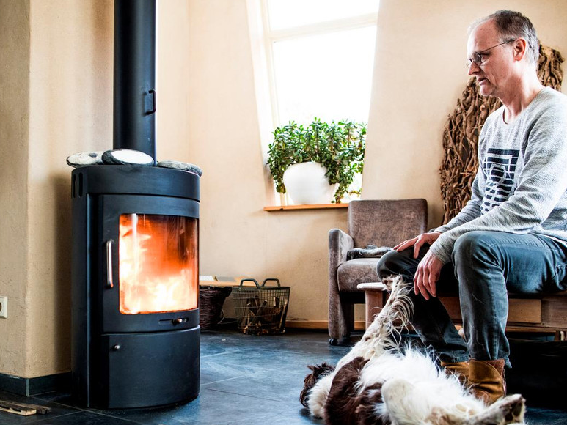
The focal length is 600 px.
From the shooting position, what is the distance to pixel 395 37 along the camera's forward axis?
452cm

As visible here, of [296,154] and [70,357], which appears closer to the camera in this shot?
[70,357]

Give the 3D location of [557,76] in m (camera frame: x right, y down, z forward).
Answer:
(1.76, -0.87, 3.97)

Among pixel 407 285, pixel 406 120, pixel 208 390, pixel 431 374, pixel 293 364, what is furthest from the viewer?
pixel 406 120

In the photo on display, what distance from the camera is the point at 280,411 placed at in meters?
1.96

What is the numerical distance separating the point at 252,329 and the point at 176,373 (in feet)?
6.95

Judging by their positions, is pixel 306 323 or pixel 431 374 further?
pixel 306 323

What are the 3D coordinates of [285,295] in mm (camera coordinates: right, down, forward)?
(14, 597, 4294)

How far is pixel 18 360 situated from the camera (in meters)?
2.22

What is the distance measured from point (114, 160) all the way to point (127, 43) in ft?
1.81

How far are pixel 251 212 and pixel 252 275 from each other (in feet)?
1.66

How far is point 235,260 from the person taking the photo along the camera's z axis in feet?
16.2

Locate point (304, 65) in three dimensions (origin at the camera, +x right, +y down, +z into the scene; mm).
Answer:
(176, -1241, 5116)

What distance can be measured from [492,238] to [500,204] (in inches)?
10.4

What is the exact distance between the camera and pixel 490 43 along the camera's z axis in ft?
6.65

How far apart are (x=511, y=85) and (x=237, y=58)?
3.20m

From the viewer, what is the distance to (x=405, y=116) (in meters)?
4.47

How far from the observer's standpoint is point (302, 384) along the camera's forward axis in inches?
94.9

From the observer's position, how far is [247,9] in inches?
194

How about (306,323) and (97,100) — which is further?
(306,323)

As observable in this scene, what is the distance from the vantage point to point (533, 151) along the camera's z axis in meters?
1.89

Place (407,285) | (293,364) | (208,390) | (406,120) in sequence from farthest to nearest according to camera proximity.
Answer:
(406,120)
(293,364)
(208,390)
(407,285)

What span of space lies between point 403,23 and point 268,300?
88.7 inches
